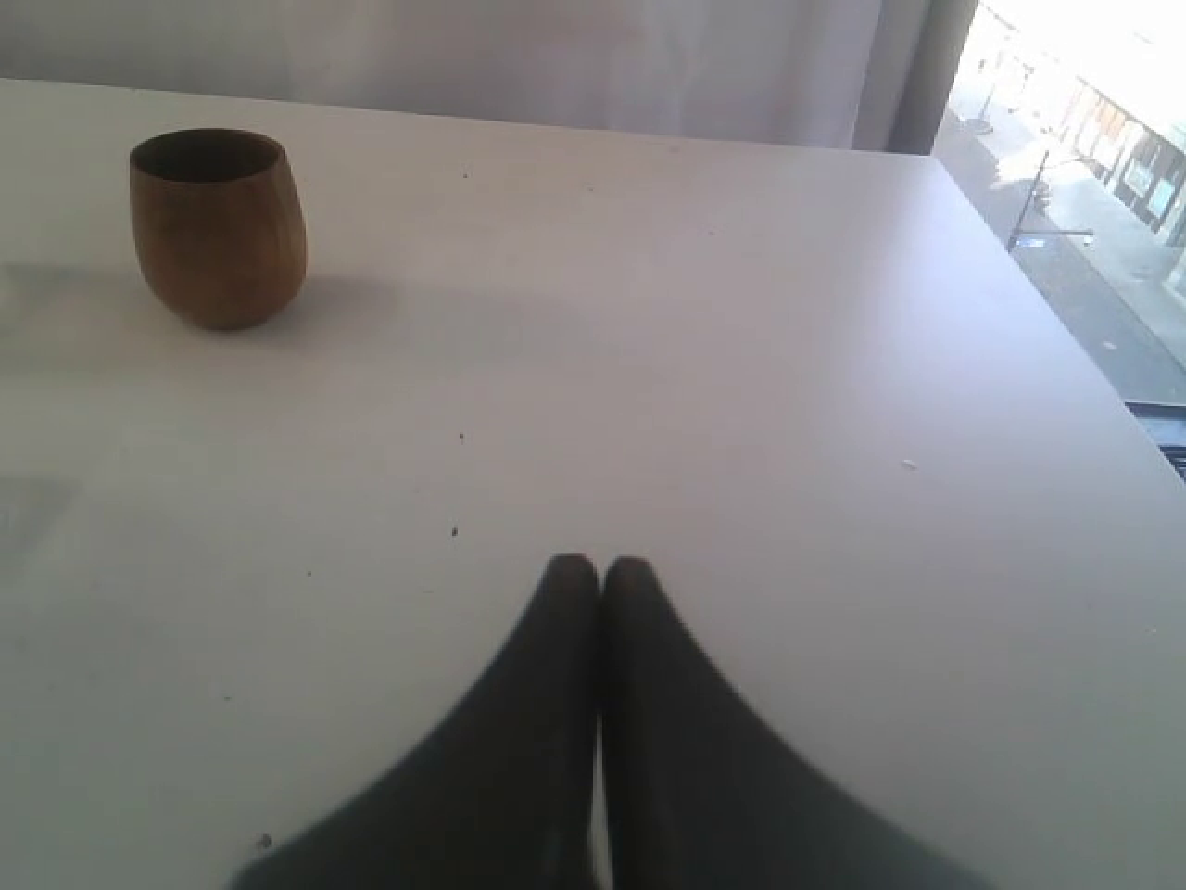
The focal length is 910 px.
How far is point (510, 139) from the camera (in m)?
0.684
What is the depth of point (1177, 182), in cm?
200.1
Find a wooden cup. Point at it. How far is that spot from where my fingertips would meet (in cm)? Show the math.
Where the fingertips would meet: at (602, 660), depth ≈ 12.0 cm
Wooden cup: at (215, 208), depth ≈ 39.7 cm
Ahead = object depth − fingertip depth = 39.7 − 12.0 = 27.7 cm
Right of the fingertips ≈ -16.3 cm
Down from the fingertips ≈ -11.8 cm
Straight-line distance = √(ahead² + right² + down²) = √(27.7² + (-16.3)² + (-11.8)²) = 34.2 cm
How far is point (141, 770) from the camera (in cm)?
26.2
